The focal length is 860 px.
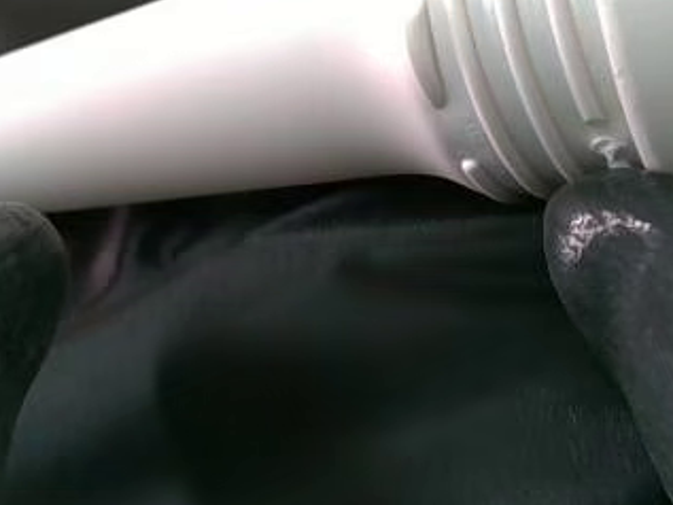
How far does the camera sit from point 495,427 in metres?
0.10

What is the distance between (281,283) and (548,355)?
1.44 inches

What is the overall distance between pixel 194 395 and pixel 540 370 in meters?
0.04

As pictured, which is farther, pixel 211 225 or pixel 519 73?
pixel 211 225

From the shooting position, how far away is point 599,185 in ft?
0.28

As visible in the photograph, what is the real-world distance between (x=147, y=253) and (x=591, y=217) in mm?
81

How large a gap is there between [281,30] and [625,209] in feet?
0.16

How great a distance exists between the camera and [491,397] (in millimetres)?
103

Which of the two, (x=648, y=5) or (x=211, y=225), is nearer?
(x=648, y=5)

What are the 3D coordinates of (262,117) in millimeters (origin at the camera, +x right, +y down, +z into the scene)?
(-10, -18, 114)

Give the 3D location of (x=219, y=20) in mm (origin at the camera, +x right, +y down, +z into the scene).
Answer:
(-16, -32, 115)

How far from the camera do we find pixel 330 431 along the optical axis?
106mm

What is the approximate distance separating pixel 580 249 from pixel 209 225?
0.07 metres

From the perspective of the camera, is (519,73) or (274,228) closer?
(519,73)

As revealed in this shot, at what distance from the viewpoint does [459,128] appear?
0.10 m

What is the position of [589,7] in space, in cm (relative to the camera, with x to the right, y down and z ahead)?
(2.4, -2.4, 8.4)

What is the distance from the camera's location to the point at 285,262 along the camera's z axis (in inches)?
4.81

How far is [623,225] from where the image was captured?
0.273 feet

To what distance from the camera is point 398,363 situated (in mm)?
108

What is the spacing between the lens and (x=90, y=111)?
12.8 cm

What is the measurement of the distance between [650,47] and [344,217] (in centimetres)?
5.2
